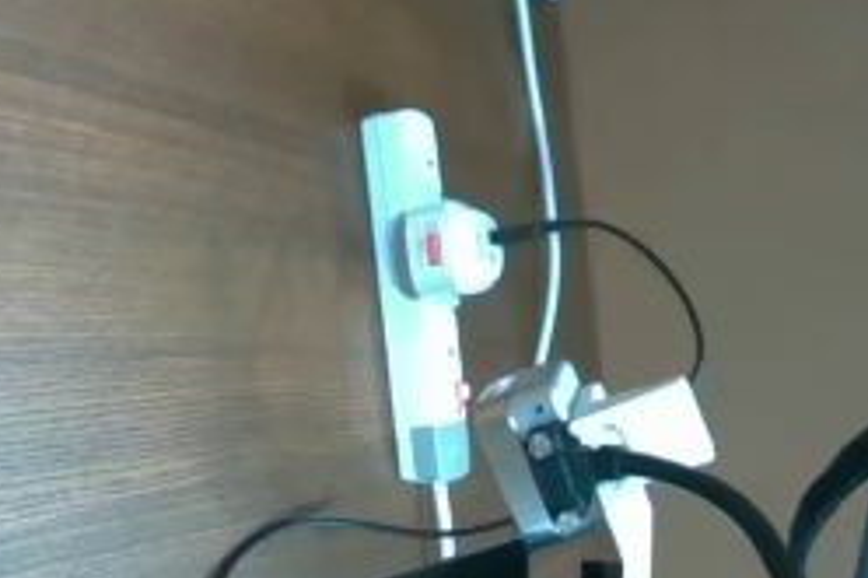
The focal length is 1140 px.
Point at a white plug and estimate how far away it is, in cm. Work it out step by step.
Position in the image: (456, 260)
Opposite edges: (451, 201), (451, 306)
Apparent size = 306 - 201 = 105 px
Actual size ≈ 5.5 cm
Distance from the camera = focal length * actual size / apparent size = 1140 * 5.5 / 105 = 59.7 cm
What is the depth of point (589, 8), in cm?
97.3
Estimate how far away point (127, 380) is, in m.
0.430
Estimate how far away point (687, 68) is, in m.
0.940
